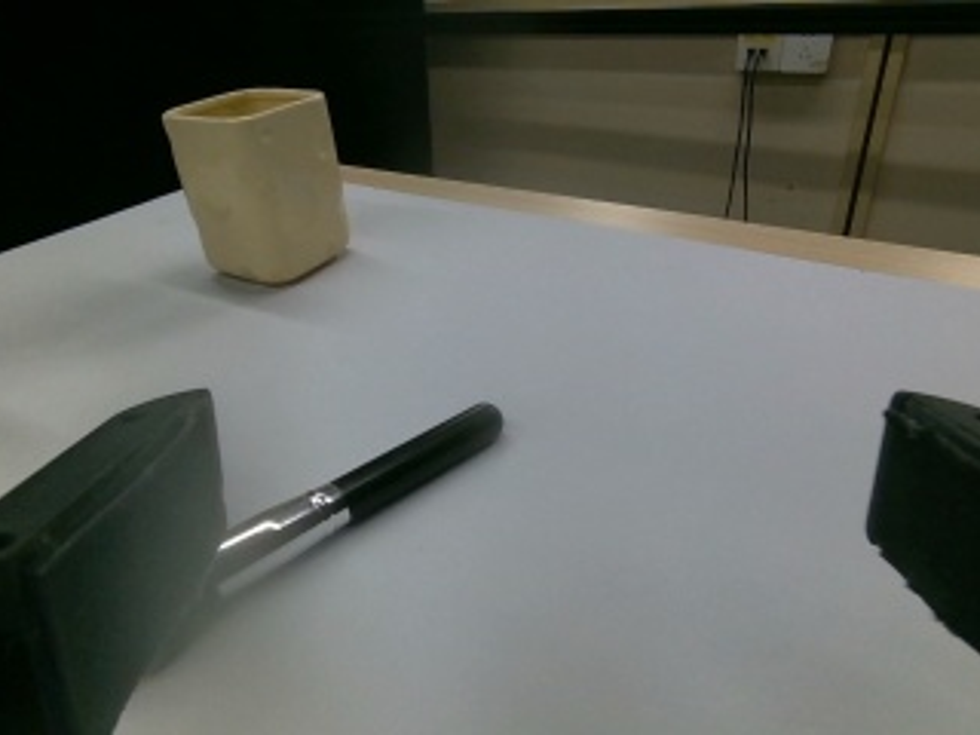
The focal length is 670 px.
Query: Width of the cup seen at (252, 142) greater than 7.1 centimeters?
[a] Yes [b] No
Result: a
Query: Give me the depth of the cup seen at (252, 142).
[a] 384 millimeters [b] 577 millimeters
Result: a
